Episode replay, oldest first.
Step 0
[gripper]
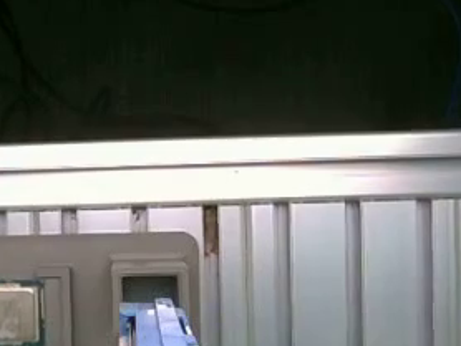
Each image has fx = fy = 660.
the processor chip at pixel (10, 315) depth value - 335 mm.
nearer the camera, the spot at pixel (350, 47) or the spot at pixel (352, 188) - The spot at pixel (352, 188).
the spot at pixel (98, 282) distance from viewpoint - 353 mm.
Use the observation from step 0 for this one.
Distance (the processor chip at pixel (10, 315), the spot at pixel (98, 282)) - 51 mm.
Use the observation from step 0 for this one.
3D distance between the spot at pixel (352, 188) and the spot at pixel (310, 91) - 864 mm.
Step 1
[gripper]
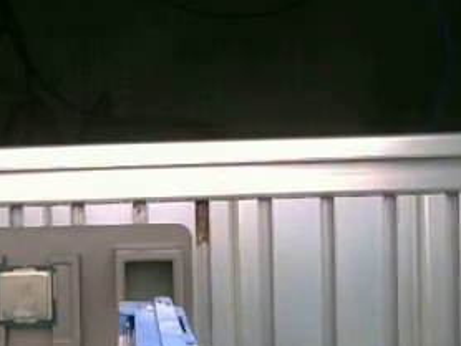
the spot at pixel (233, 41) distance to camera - 1262 mm.
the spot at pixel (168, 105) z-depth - 1244 mm.
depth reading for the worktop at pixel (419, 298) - 442 mm.
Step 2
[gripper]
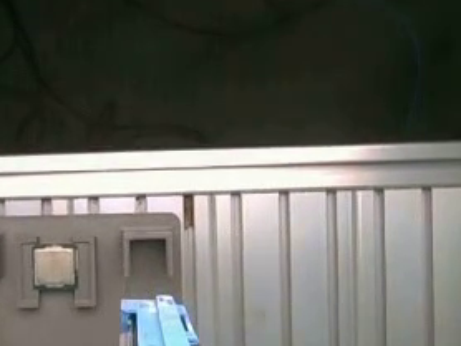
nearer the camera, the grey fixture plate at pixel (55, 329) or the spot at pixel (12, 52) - The grey fixture plate at pixel (55, 329).
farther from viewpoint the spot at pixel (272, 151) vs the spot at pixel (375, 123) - The spot at pixel (375, 123).
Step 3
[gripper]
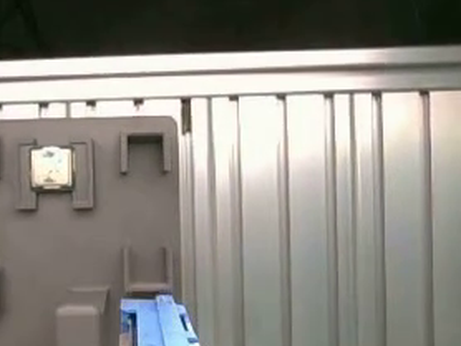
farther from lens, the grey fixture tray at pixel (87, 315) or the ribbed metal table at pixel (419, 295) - The ribbed metal table.
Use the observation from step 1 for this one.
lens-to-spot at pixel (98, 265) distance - 404 mm.
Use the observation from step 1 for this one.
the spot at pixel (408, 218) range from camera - 442 mm.
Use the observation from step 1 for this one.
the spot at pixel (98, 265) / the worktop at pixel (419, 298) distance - 207 mm.
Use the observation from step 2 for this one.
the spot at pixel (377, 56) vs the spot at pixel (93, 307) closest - The spot at pixel (93, 307).
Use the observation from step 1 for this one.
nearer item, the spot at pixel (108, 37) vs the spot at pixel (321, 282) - The spot at pixel (321, 282).
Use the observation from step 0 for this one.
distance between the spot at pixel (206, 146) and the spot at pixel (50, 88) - 863 mm.
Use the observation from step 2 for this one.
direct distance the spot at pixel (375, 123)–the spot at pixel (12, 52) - 774 mm.
